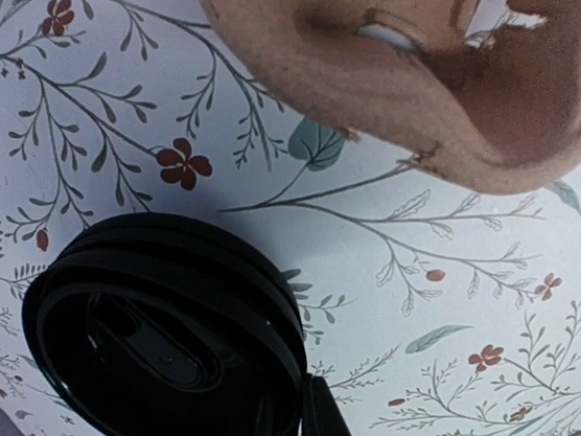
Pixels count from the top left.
How far is the point at column 105, row 163 from me, looking through this camera?
(A) 9.6 inches
(B) 4.7 inches
B
camera to the point at column 137, row 10 distance pls
(A) 11.9 inches
(B) 3.8 inches
(C) 21.0 inches
(D) 6.7 inches
B
Where along the depth axis is the point at column 368, row 67, counting from the camera?
(A) 2.5 inches
(B) 1.6 inches
(C) 4.1 inches
A
depth of the point at column 393, row 2
(A) 9.5 inches
(B) 3.6 inches
(C) 5.9 inches
(D) 2.2 inches
B
distance the point at column 137, row 10 and the point at column 508, row 114
(A) 4.6 inches
(B) 3.0 inches
A
Which of these is closer to the viewer: the point at column 26, row 139 or the point at column 508, row 114?
(A) the point at column 508, row 114
(B) the point at column 26, row 139
A
The point at column 544, row 271: less than 3.5 inches from camera?
(A) Yes
(B) No
B
